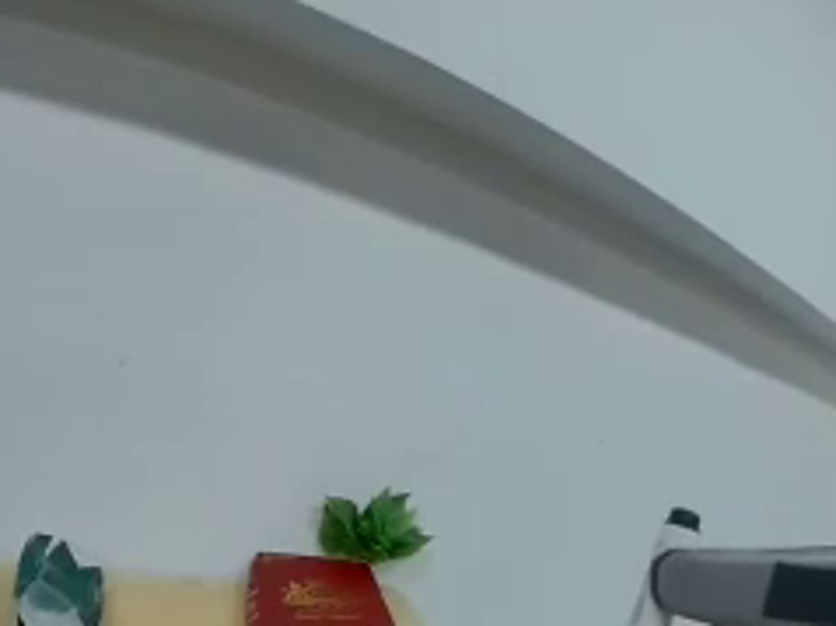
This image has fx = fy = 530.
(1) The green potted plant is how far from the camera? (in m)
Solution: 0.803
